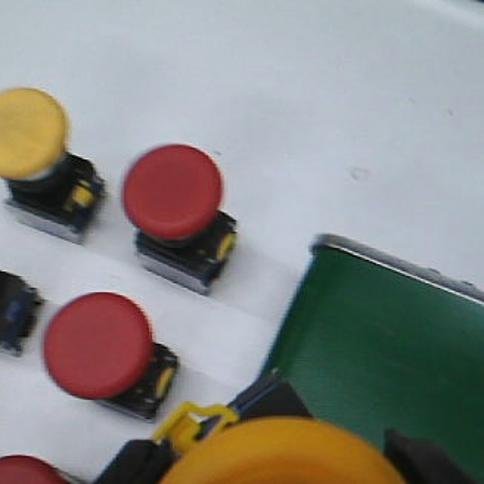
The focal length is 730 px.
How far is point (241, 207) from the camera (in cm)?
34.8
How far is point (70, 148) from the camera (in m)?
0.355
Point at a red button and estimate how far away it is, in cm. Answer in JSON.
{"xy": [173, 188], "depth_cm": 26.9}
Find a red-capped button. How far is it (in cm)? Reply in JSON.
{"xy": [98, 340], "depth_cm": 25.3}
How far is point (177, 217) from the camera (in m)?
0.266
